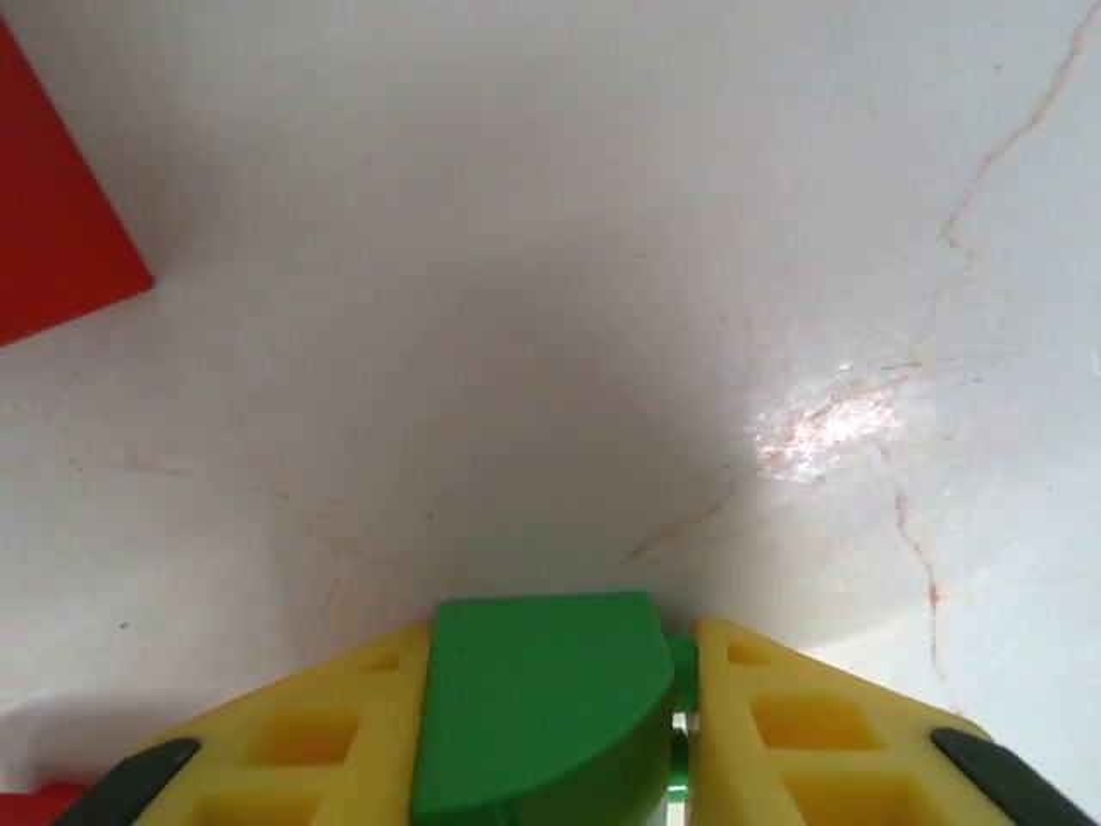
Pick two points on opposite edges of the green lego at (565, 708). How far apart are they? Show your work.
Actual size ≈ 2.7 cm
Endpoints: (424, 708), (671, 708)
Apparent size = 671 - 424 = 247 px
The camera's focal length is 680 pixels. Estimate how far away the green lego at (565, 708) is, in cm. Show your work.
Depth = focal length × actual size / apparent size = 680 × 2.7 / 247 = 7.4 cm
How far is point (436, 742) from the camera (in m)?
0.07
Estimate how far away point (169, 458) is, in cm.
8.2
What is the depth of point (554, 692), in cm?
7.4
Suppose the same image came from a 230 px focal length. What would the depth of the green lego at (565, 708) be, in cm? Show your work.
Depth = focal length × actual size / apparent size = 230 × 2.7 / 247 = 2.5 cm
